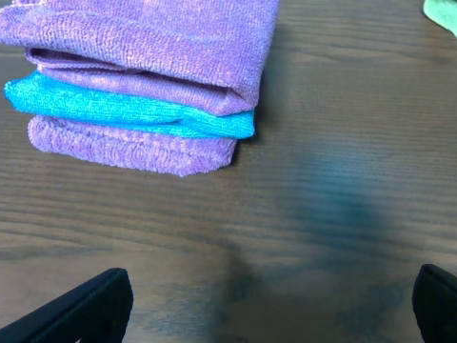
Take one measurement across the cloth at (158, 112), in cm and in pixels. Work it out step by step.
Real span: about 15.6 cm
Endpoints: (5, 87), (253, 129)
Span in the image = sqrt((253 - 5)^2 + (129 - 87)^2) = 252 px
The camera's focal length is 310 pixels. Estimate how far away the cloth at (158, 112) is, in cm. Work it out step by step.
Depth = focal length * real span / span in the image = 310 * 15.6 / 252 = 19.2 cm
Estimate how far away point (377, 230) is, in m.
0.20
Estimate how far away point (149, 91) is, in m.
0.19
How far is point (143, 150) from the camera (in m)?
0.22
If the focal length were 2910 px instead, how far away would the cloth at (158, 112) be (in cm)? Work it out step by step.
Depth = focal length * real span / span in the image = 2910 * 15.6 / 252 = 180.1 cm
